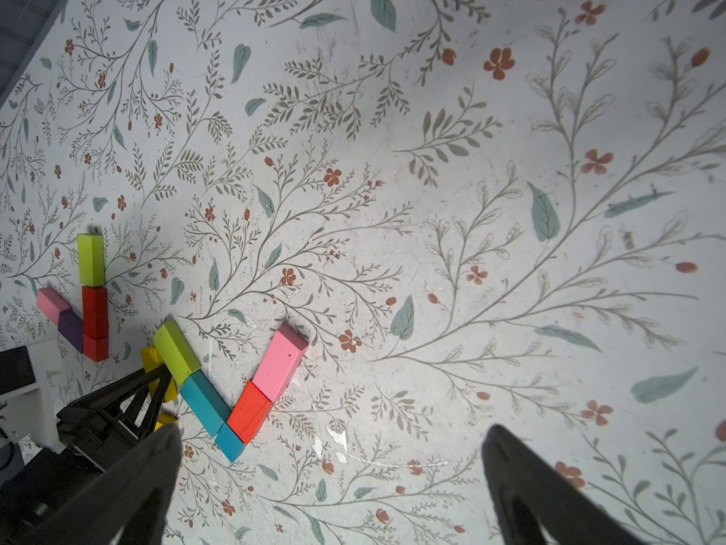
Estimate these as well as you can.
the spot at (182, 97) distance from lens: 28.7 cm
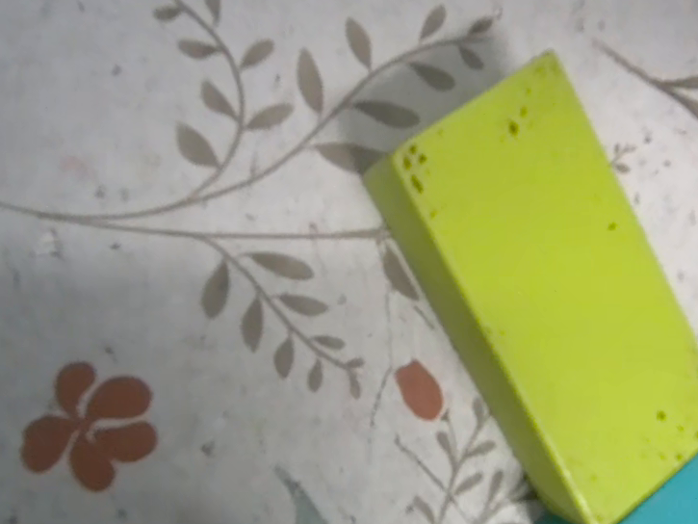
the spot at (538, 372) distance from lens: 8.9 cm
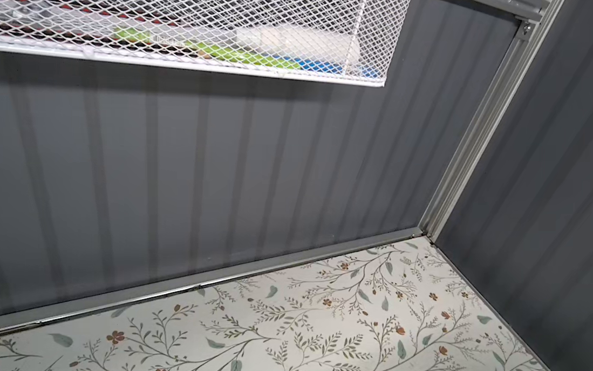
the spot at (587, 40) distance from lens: 54.1 cm
